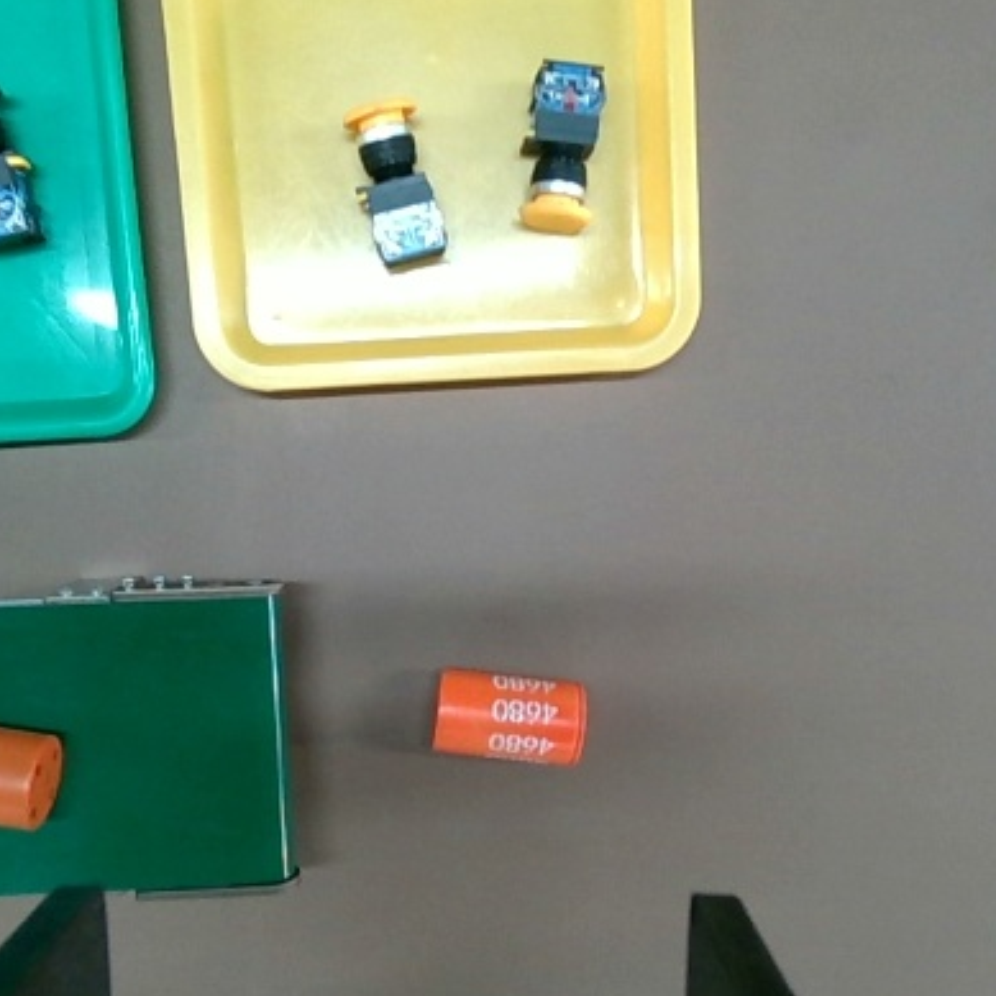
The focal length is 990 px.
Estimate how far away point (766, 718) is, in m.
0.58
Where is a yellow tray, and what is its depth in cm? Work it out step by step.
Position in the image: (288, 29)
Edge pixels: (181, 166), (695, 151)
Span in pixels = √((695 − 181)² + (166 − 151)²) = 514 px
Actual span ≈ 26.4 cm
Depth = focal length × actual span ÷ span in pixels = 990 × 26.4 ÷ 514 = 50.8 cm
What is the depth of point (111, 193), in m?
0.51
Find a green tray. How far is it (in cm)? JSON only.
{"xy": [154, 682], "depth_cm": 49.1}
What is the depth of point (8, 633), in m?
0.48
